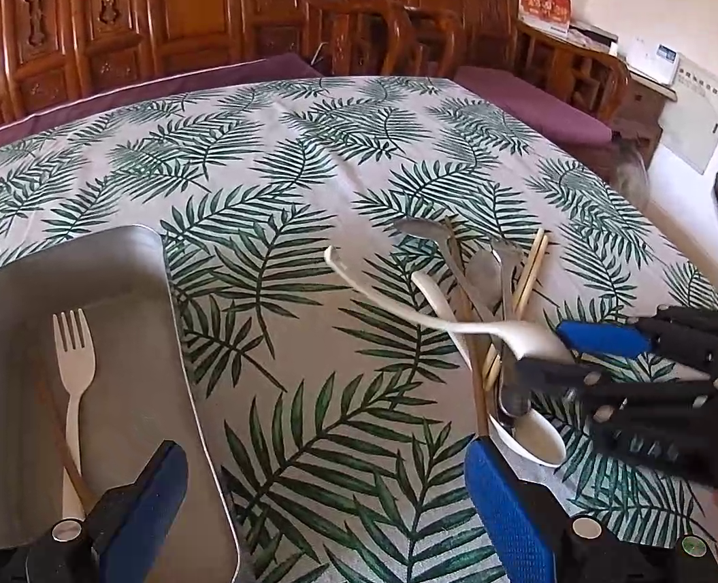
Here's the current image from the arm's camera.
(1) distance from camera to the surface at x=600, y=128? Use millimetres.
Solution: approximately 1019 millimetres
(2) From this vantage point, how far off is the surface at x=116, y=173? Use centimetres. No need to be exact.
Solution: approximately 36 centimetres
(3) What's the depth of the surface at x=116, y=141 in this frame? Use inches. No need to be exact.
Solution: approximately 17 inches
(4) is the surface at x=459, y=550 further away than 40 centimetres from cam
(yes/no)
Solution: no
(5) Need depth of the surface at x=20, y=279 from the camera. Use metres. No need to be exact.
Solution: approximately 0.19 metres
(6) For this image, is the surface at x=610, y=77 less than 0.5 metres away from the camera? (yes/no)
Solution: no
